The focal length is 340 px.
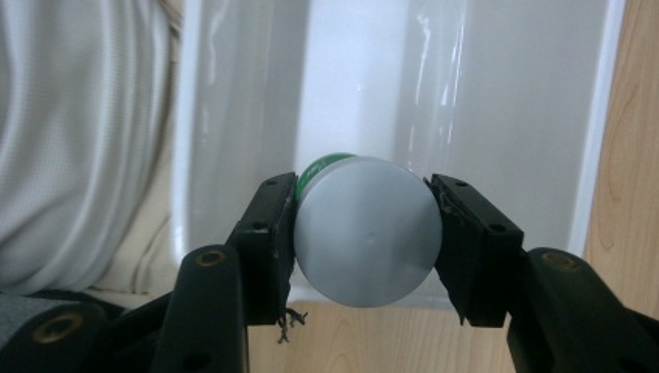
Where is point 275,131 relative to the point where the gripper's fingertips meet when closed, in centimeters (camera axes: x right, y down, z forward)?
(-5.0, -4.9, 15.1)

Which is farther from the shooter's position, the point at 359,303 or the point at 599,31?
the point at 599,31

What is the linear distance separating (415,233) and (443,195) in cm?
1.4

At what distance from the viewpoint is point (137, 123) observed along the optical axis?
27.2 centimetres

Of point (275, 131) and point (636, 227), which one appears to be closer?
point (275, 131)

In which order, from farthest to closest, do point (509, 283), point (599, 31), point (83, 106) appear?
point (599, 31), point (83, 106), point (509, 283)

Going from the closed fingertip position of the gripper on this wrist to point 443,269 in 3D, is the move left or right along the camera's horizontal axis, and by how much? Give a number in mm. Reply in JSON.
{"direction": "right", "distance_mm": 22}

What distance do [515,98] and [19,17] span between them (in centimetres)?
35.9

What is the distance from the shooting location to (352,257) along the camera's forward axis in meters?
0.09

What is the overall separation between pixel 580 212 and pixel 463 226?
0.28 m

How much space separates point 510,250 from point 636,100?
0.32 metres

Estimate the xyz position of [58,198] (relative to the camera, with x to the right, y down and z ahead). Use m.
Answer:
(-0.203, 0.009, 0.252)

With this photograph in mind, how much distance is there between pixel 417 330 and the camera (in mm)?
286

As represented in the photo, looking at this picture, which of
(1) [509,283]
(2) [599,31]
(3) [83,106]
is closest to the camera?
(1) [509,283]

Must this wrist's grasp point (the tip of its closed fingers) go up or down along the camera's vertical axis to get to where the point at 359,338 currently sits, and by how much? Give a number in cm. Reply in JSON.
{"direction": "down", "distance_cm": 12.1}

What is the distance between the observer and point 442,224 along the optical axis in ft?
0.29

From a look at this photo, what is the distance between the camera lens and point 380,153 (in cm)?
27.0

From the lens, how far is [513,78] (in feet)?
0.90

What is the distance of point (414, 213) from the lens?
0.290 feet

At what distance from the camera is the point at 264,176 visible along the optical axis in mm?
267

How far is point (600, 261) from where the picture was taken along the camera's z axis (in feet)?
0.96

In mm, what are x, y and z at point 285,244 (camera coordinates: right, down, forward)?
(-11, 14, 83)

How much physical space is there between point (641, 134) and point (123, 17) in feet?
1.42

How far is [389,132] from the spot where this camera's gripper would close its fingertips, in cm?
16.9

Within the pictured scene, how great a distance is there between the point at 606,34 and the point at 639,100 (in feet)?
0.20

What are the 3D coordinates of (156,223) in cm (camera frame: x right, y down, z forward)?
(-15.9, 3.4, 30.9)

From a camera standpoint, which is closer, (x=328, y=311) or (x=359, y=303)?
(x=359, y=303)
